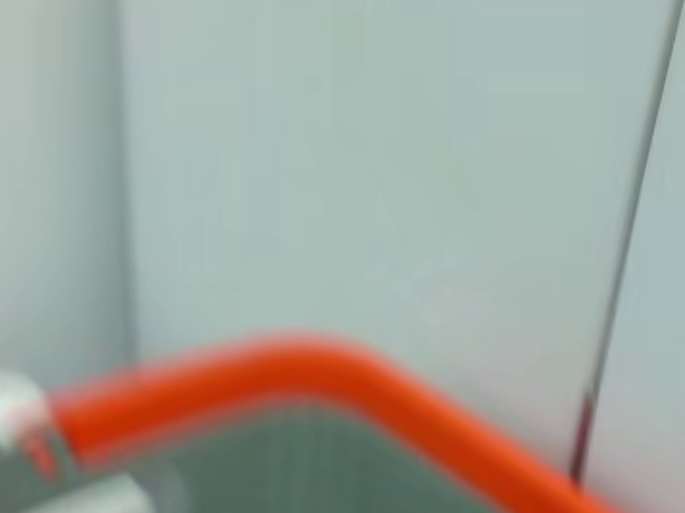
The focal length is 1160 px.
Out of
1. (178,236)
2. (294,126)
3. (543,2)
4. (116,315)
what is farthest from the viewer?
(116,315)

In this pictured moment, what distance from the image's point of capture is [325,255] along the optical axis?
1.824 ft

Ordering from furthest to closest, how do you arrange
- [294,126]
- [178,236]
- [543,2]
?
1. [178,236]
2. [294,126]
3. [543,2]

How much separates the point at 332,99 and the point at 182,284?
20.2 cm

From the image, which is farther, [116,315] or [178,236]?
[116,315]

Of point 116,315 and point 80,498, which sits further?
point 116,315

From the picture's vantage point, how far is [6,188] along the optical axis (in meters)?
0.701

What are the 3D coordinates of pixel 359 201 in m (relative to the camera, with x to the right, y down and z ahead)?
(0.008, -0.025, 0.527)

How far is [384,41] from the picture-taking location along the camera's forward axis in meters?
0.483

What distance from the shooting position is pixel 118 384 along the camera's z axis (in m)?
0.446

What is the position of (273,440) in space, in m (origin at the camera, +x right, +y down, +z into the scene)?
(-0.028, 0.075, 0.481)

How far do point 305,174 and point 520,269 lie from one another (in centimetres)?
15.0

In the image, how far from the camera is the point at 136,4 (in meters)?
0.650

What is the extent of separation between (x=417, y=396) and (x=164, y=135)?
27.4 cm

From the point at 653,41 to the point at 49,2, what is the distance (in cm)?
40.8

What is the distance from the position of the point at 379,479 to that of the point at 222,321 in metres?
0.201

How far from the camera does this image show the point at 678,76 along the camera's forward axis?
0.354 meters

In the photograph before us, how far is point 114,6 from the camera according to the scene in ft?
2.246

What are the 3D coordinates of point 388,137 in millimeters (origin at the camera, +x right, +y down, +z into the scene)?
(20, -51, 497)

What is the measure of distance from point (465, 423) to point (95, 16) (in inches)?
14.50

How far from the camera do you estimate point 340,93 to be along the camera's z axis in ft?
1.702

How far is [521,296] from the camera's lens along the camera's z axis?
44.3 cm
